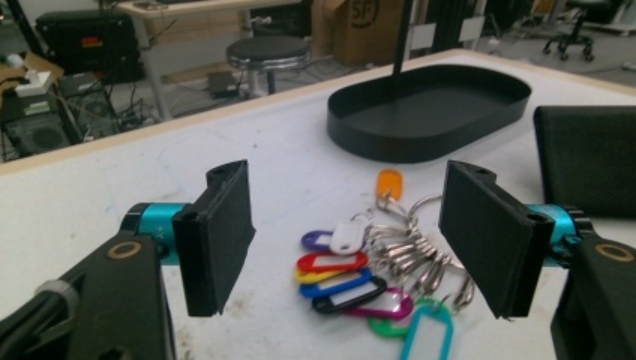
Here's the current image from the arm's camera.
The spot at pixel (122, 302) has a depth from the camera of 54 millimeters.
Relative to the camera, the spot at pixel (303, 284) sits at a depth of 203 millimeters.
Seen from the camera, the spot at pixel (294, 245) lies at a depth of 238 millimeters.
